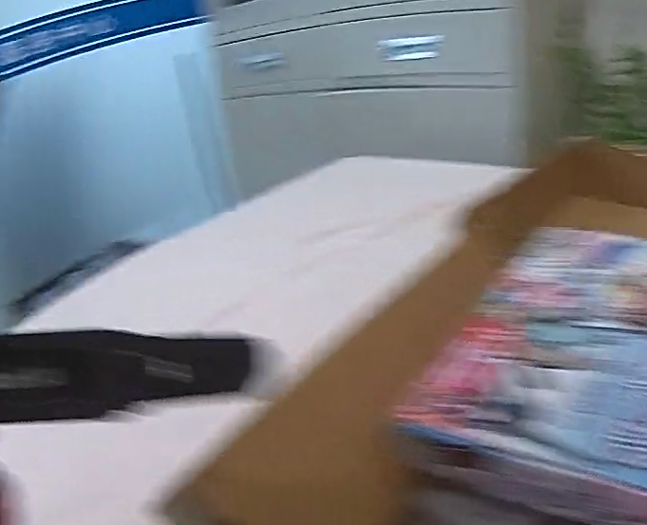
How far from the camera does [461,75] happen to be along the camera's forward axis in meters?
1.094

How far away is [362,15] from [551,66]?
419mm

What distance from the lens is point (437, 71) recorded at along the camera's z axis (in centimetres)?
112.4

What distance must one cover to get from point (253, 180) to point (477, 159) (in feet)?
2.193

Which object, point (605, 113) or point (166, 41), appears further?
point (166, 41)

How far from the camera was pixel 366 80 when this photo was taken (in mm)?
1237

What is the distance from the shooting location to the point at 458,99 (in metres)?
1.118

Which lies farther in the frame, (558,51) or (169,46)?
(169,46)

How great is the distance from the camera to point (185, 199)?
1795 millimetres

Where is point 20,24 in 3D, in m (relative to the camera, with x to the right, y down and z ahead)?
(-0.851, -0.666, 1.345)

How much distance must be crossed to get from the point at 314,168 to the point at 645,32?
854 millimetres

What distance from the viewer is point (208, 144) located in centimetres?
169.7

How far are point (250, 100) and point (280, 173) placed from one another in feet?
0.695

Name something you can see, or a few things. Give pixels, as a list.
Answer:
- colourful printed carton [587, 365]
- cardboard box [313, 470]

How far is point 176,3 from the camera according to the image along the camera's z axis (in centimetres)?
159.2

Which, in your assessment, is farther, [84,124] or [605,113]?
[84,124]

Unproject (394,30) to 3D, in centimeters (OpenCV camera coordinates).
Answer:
(12.4, -48.5, 115.0)

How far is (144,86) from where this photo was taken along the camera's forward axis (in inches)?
64.00
